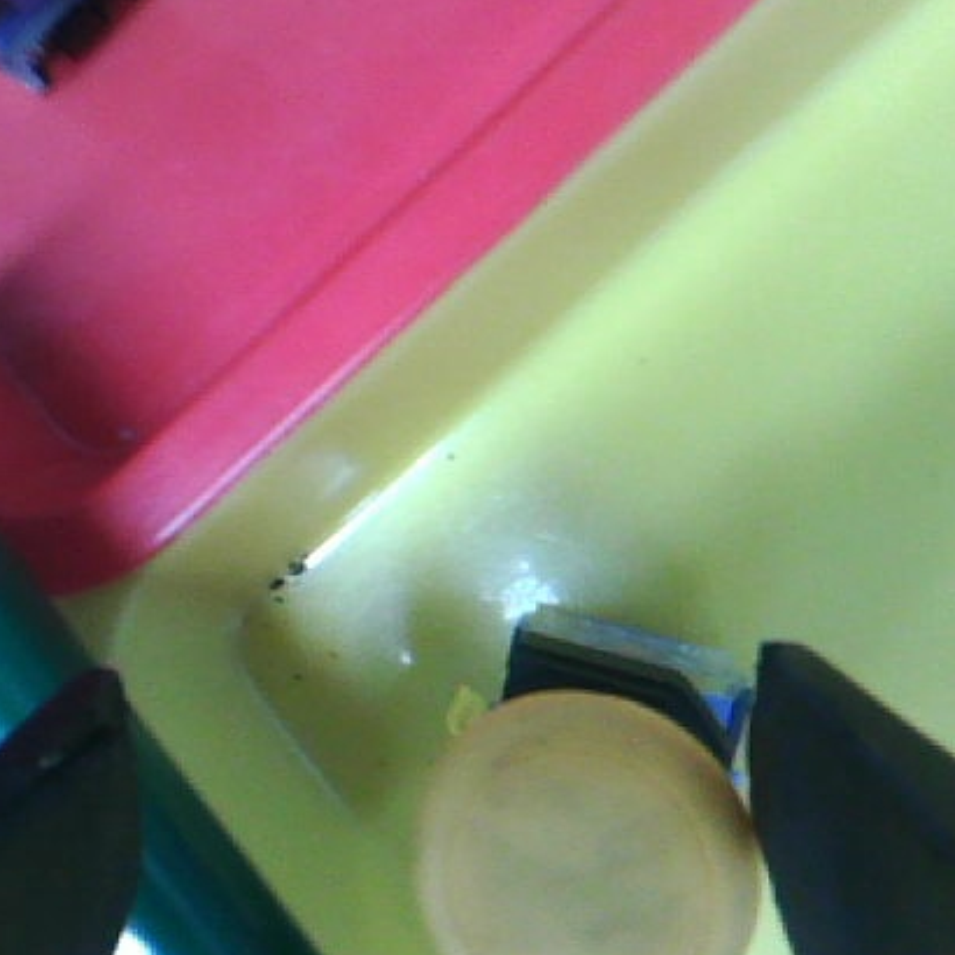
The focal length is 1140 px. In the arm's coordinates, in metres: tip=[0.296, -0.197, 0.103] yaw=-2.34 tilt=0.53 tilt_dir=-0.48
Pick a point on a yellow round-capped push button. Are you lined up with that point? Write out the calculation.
Yellow round-capped push button: at (590, 851)
Spot straight below the gripper: (459, 745)
Error right in the image ≈ 0.013 m
Error up in the image ≈ -0.009 m
Image right, in the arm's axes = (cos(yaw), sin(yaw)) = (cos(-2.34), sin(-2.34)) = (-0.696, -0.718)
Image up, in the arm's axes = (-sin(yaw), cos(yaw)) = (0.718, -0.696)
Move = error right × image right + error up × image up = 0.013 × (-0.696, -0.718) + (-0.009) × (0.718, -0.696) = (-0.016, -0.003) m
Goal = tip + move = (0.296, -0.197) + (-0.016, -0.003) = (0.280, -0.200) m
Distance to move = √((-0.016)² + (-0.003)²) = 0.016 m
Lined up (within 0.02 m)? 0.016 < 0.02, so yes
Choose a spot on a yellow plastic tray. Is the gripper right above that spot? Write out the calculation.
Yellow plastic tray: at (925, 343)
Spot straight below the gripper: (459, 745)
Error right in the image ≈ 0.067 m
Error up in the image ≈ 0.055 m
Image right, in the arm's axes = (cos(yaw), sin(yaw)) = (cos(-2.34), sin(-2.34)) = (-0.696, -0.718)
Image up, in the arm's axes = (-sin(yaw), cos(yaw)) = (0.718, -0.696)
Move = error right × image right + error up × image up = 0.067 × (-0.696, -0.718) + 0.055 × (0.718, -0.696) = (-0.007, -0.086) m
Goal = tip + move = (0.296, -0.197) + (-0.007, -0.086) = (0.289, -0.283) m
Distance to move = √((-0.007)² + (-0.086)²) = 0.086 m
Lined up (within 0.02 m)? 0.086 ≥ 0.02, so no
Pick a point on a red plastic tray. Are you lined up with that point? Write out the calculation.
Red plastic tray: at (366, 157)
Spot straight below the gripper: (459, 745)
Error right in the image ≈ -0.026 m
Error up in the image ≈ 0.094 m
Image right, in the arm's axes = (cos(yaw), sin(yaw)) = (cos(-2.34), sin(-2.34)) = (-0.696, -0.718)
Image up, in the arm's axes = (-sin(yaw), cos(yaw)) = (0.718, -0.696)
Move = error right × image right + error up × image up = -0.026 × (-0.696, -0.718) + 0.094 × (0.718, -0.696) = (0.086, -0.047) m
Goal = tip + move = (0.296, -0.197) + (0.086, -0.047) = (0.382, -0.244) m
Distance to move = √(0.086² + (-0.047)²) = 0.098 m
Lined up (within 0.02 m)? 0.098 ≥ 0.02, so no
